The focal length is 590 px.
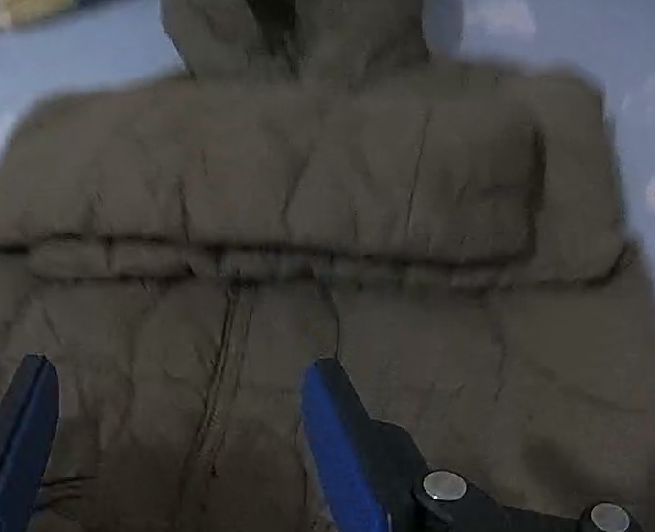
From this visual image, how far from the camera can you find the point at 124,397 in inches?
12.53

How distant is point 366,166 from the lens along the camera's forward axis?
358mm

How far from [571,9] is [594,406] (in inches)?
19.16

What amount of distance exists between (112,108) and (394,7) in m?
0.262

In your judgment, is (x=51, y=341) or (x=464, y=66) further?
(x=464, y=66)

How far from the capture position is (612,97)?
19.04 inches

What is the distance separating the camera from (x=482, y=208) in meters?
0.342

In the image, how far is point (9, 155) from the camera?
0.425 m

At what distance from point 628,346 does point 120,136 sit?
1.205ft

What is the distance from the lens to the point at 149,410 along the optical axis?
313mm

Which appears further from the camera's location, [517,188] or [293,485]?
[517,188]

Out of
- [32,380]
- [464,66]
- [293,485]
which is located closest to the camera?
[32,380]

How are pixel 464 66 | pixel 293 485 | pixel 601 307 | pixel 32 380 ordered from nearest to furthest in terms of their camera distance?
pixel 32 380, pixel 293 485, pixel 601 307, pixel 464 66

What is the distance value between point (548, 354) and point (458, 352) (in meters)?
0.052

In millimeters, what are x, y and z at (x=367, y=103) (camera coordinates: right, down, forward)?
(31, -113, 408)

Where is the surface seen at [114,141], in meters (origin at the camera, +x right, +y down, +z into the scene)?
(-0.152, -0.090, 0.397)

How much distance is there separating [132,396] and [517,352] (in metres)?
0.219

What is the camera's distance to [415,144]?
0.365m

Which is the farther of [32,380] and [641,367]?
[641,367]

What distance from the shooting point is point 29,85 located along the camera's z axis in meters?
0.631

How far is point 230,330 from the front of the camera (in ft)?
1.132

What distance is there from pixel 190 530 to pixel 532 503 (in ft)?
0.555

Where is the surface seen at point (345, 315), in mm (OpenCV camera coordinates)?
(11, 29, 345)
